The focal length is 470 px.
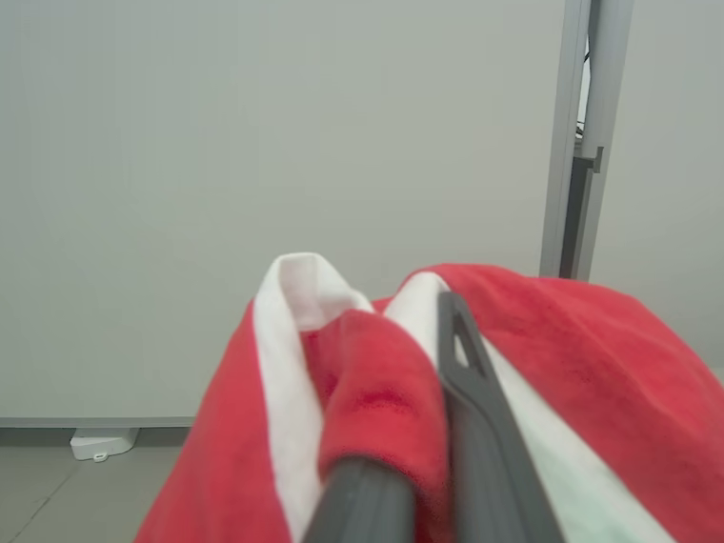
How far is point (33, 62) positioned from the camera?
60.4 cm

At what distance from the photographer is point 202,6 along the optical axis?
0.556m

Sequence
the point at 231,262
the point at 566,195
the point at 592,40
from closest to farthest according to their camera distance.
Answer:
the point at 592,40 → the point at 566,195 → the point at 231,262

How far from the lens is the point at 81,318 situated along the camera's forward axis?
0.741m

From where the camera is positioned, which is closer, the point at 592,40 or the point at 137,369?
the point at 592,40

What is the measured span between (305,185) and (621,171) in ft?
1.351

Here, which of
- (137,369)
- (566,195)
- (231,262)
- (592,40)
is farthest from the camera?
(137,369)

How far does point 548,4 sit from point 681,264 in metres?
0.394

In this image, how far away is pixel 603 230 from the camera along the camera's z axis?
1.962 ft

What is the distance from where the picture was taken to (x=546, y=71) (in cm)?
53.3

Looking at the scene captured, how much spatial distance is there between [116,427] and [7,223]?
1.159ft

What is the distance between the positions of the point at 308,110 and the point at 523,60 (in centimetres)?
26.5

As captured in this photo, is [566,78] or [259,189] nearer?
[566,78]

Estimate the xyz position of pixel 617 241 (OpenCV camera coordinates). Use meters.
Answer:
(0.353, -0.043, 0.602)

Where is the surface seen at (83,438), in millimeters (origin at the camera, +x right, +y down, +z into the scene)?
(-463, 281, 844)

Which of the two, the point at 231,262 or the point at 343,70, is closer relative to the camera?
the point at 343,70

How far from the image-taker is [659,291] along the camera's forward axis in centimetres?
62.2

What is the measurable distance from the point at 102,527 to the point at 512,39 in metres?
0.857

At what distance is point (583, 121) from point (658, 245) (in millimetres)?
208

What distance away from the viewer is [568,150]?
1.857ft

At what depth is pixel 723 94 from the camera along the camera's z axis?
1.670ft

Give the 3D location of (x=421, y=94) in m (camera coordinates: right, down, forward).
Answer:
(0.072, -0.213, 0.562)

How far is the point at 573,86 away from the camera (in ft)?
1.756
